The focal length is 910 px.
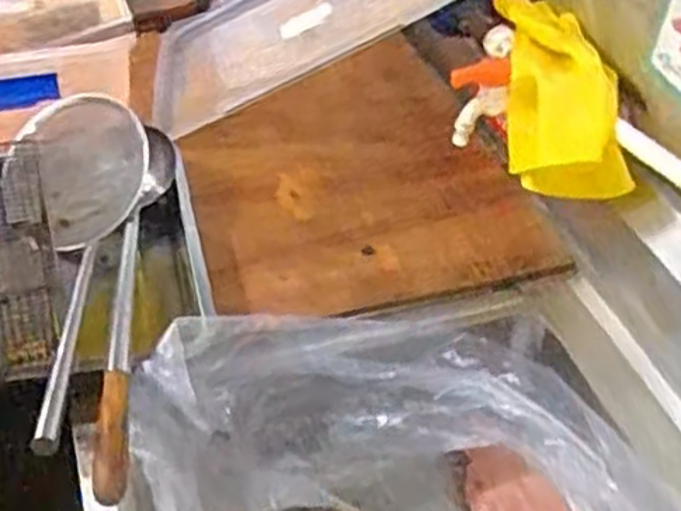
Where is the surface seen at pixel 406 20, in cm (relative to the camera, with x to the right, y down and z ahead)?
(7.0, -24.9, 96.5)

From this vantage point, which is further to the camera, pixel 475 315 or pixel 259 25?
pixel 259 25

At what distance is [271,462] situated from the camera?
3.135 ft

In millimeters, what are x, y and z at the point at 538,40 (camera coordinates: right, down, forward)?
(202, -220, 931)

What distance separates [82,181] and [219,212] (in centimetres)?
15.0

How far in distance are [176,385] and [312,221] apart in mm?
265

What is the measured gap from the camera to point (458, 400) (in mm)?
913

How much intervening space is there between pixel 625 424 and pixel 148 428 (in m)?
0.44

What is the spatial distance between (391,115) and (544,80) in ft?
0.85

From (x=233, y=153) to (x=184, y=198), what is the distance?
0.13 meters

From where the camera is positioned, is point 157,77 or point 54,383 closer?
point 54,383

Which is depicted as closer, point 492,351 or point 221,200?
point 492,351

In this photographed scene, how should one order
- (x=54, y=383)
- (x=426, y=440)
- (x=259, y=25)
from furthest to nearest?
1. (x=259, y=25)
2. (x=426, y=440)
3. (x=54, y=383)

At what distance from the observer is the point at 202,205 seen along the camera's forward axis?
3.298 feet

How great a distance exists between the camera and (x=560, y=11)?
956 mm

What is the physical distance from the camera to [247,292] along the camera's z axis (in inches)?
36.22

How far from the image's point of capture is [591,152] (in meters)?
0.83

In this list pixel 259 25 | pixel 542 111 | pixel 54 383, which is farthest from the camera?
pixel 259 25

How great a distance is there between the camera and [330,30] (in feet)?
3.40

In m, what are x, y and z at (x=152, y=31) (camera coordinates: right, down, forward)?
(-0.241, -0.286, 1.162)

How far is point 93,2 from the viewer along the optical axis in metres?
1.21

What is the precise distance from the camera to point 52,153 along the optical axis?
98.6 centimetres

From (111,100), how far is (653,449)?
0.66 meters
